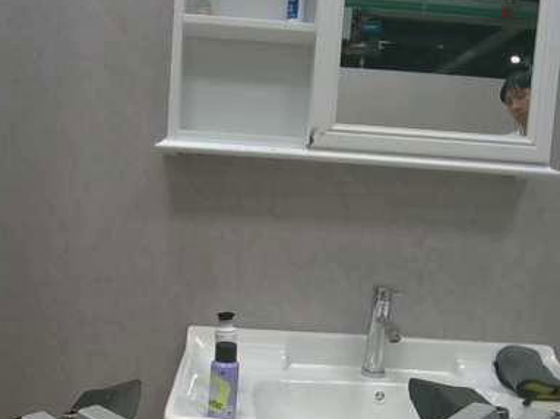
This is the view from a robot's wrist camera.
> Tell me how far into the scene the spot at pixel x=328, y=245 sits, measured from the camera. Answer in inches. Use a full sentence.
From where the picture was taken, the spot at pixel x=328, y=245 is about 49.2 in away.
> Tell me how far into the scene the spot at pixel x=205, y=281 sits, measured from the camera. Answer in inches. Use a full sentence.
From where the picture was taken, the spot at pixel x=205, y=281 is about 48.5 in away.
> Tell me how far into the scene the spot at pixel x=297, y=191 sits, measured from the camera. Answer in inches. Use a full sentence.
From where the picture was taken, the spot at pixel x=297, y=191 is about 48.9 in away.
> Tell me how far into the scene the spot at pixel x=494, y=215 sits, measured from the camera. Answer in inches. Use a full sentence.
From where the picture was taken, the spot at pixel x=494, y=215 is about 50.3 in away.
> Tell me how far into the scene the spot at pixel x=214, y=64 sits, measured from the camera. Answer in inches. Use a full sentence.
From where the picture was taken, the spot at pixel x=214, y=64 is about 48.1 in away.
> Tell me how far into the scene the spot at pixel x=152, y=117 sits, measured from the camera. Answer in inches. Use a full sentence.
From where the picture was taken, the spot at pixel x=152, y=117 is about 47.9 in away.
